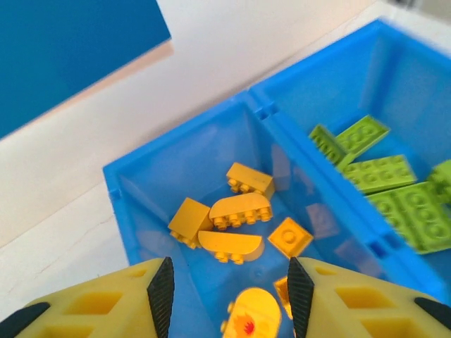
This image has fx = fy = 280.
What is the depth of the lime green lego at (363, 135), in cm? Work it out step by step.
True size ≈ 3.4 cm
Edges: (354, 123), (371, 146)
Apparent size = √((371 − 354)² + (146 − 123)²) = 29 px
Depth = focal length × true size / apparent size = 280 × 3.4 / 29 = 32.8 cm
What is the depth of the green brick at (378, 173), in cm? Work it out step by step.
True size ≈ 3.3 cm
Edges: (376, 159), (382, 190)
Apparent size = √((382 − 376)² + (190 − 159)²) = 32 px
Depth = focal length × true size / apparent size = 280 × 3.3 / 32 = 28.9 cm
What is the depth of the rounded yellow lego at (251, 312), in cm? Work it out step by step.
True size ≈ 4.3 cm
Edges: (229, 312), (280, 312)
Apparent size = 280 − 229 = 51 px
Depth = focal length × true size / apparent size = 280 × 4.3 / 51 = 23.6 cm
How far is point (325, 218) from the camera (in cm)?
20.9
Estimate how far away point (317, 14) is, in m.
0.404
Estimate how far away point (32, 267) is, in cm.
33.7
